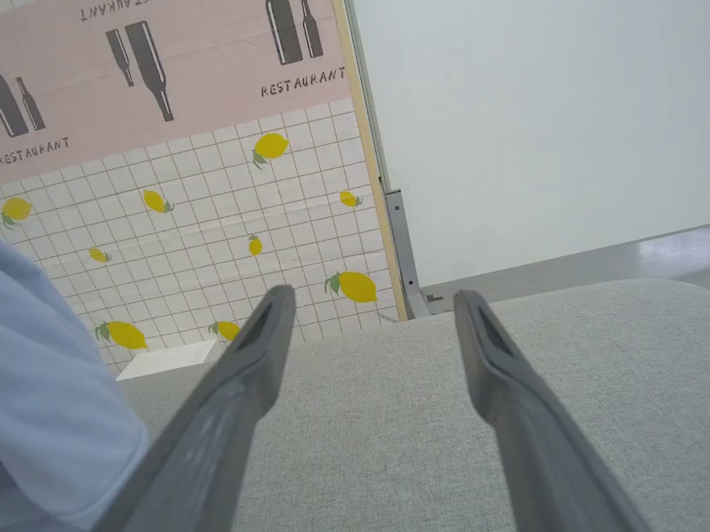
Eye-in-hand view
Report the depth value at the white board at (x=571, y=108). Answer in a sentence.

It's about 951mm away.

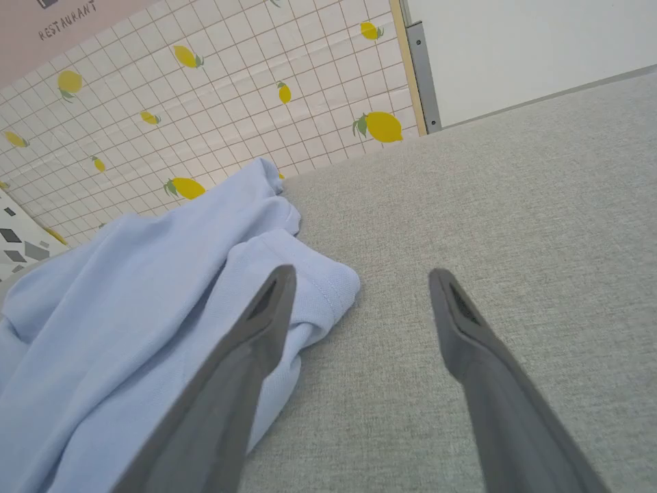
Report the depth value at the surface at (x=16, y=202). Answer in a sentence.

It's about 1101mm away.

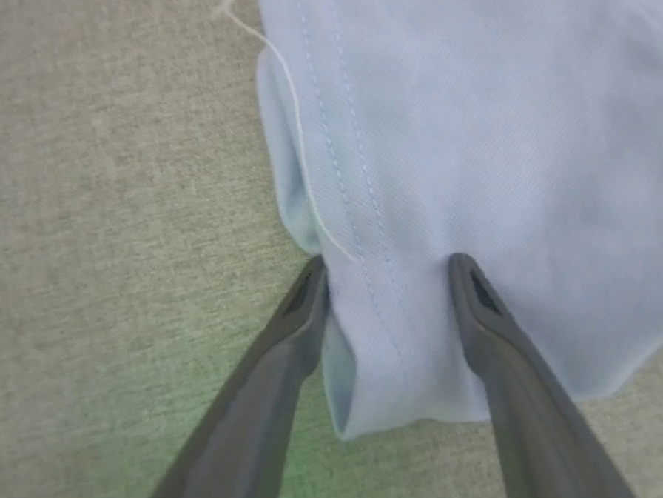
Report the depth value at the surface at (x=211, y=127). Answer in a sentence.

It's about 98mm away.

